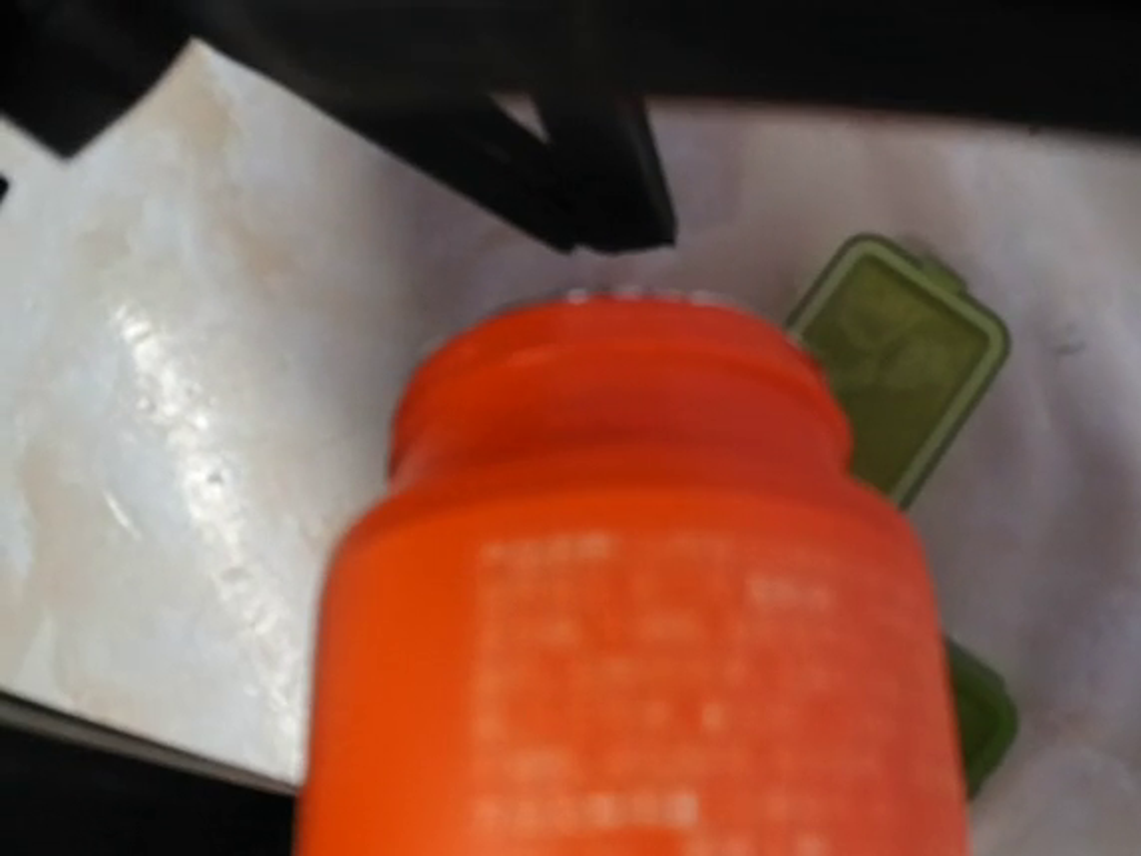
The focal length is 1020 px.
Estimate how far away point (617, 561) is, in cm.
6.1
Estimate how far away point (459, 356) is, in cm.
8.0
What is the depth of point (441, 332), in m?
0.165
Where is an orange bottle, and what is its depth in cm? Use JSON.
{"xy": [631, 709], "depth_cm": 5.7}
